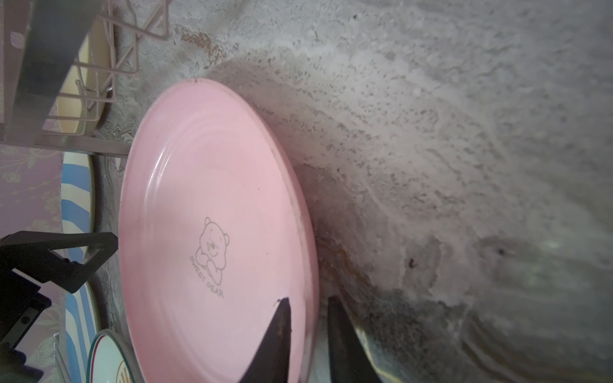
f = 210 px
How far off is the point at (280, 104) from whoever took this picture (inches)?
I'd estimate 4.8 inches.
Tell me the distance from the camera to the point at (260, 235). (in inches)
4.9 inches, roughly.
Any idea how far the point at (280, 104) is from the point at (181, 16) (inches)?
5.7 inches or so.
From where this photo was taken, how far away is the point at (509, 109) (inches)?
Roughly 2.7 inches from the viewpoint.
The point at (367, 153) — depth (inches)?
It's roughly 3.7 inches from the lens.
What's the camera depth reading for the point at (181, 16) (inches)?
Estimated at 7.3 inches.
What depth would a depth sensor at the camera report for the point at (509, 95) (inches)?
It's about 2.7 inches away.
